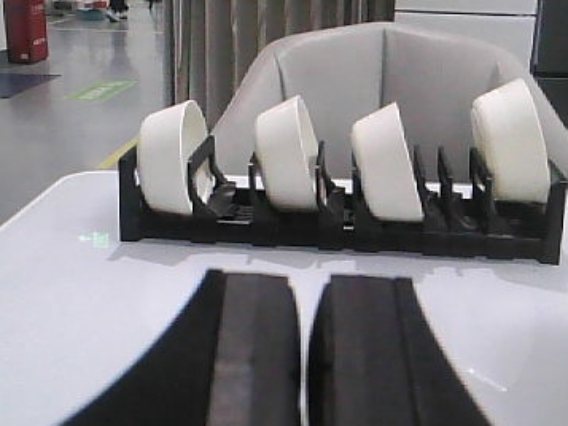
In this image, the depth of pixel (533, 283) is roughly 66.2cm.
Measured in 3D, the distance from pixel (365, 188) to pixel (32, 251) is 30.0cm.
Between pixel (32, 251) and pixel (500, 414), the one more in the foreground is pixel (500, 414).
The distance between the lens and pixel (29, 352) is 54.2cm.
The depth of pixel (560, 344) is 56.4cm.
